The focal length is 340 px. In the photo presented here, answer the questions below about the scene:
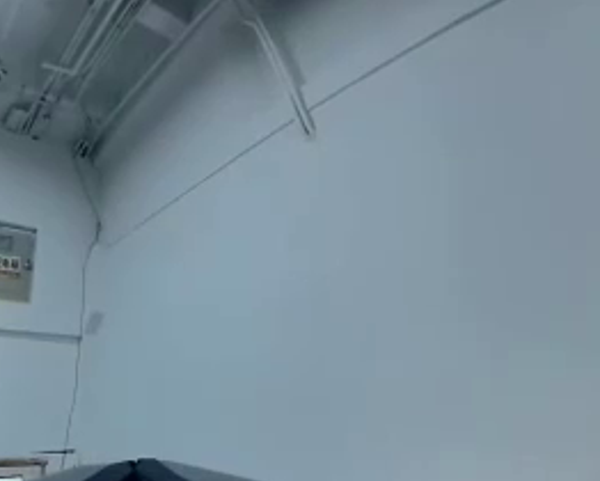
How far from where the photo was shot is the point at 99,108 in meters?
2.138

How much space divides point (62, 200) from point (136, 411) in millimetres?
1586

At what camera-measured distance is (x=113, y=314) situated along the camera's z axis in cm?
183.1

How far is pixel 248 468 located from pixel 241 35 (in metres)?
1.975

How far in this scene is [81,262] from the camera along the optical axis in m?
2.041

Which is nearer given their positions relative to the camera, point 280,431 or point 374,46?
point 280,431

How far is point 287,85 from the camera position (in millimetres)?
1438

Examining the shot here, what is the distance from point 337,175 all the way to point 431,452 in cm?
87.5

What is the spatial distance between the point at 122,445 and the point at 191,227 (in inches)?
48.80

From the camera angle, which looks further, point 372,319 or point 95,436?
point 95,436

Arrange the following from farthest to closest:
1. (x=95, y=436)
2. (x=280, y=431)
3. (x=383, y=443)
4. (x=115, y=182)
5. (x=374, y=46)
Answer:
(x=115, y=182) > (x=95, y=436) > (x=374, y=46) > (x=280, y=431) > (x=383, y=443)

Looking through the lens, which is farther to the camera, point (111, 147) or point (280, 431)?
point (111, 147)

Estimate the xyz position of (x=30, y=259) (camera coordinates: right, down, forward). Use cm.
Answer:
(-164.8, 7.7, 172.7)

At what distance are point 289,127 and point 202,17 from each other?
92.7 cm

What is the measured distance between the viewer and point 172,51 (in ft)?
6.143

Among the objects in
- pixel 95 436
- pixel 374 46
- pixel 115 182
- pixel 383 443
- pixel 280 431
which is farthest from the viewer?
pixel 115 182

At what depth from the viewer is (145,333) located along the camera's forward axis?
5.304 ft

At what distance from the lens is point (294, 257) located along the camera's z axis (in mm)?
1272

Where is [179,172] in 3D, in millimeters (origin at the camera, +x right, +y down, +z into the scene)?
(-609, -374, 1783)

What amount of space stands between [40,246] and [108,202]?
0.587 m

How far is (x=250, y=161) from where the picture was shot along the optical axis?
4.951ft

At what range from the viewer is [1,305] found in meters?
1.473

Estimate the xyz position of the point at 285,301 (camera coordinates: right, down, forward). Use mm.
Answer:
(-46, 209, 1240)
